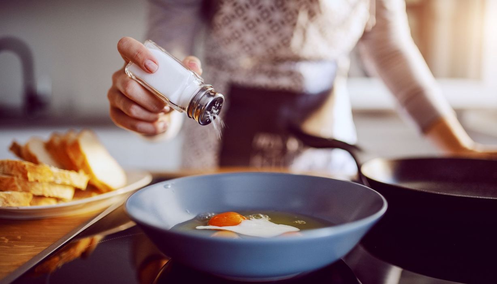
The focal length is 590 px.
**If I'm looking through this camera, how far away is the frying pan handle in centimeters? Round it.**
67 cm

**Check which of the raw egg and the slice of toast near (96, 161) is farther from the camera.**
The slice of toast

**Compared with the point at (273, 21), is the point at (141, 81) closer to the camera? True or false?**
True

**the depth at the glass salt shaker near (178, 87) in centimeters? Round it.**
58 cm

